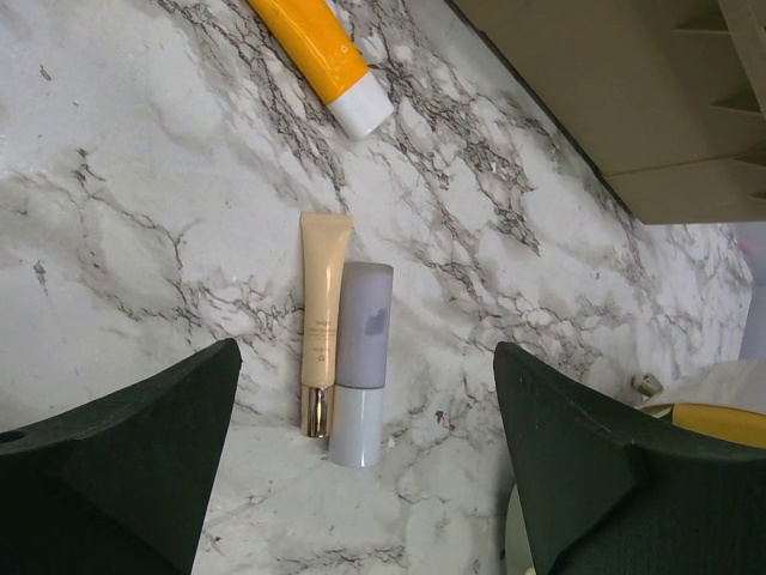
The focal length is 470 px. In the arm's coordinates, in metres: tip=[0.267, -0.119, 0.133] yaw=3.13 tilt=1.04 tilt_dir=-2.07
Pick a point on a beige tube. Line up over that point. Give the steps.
Beige tube: at (326, 232)
Spot straight below the gripper: (227, 328)
Gap right in the image ≈ 0.051 m
Gap up in the image ≈ 0.053 m
Image right, in the arm's axes = (cos(yaw), sin(yaw)) = (cos(3.13), sin(3.13)) = (-1.000, 0.012)
Image up, in the arm's axes = (-sin(yaw), cos(yaw)) = (-0.012, -1.000)
Move = gap right × image right + gap up × image up = 0.051 × (-1.000, 0.012) + 0.053 × (-0.012, -1.000) = (-0.052, -0.052) m
Goal = tip + move = (0.267, -0.119) + (-0.052, -0.052) = (0.215, -0.171) m
Distance to move = √((-0.052)² + (-0.052)²) = 0.074 m
Lined up before the move (within 0.02 m)? 0.074 ≥ 0.02, so no
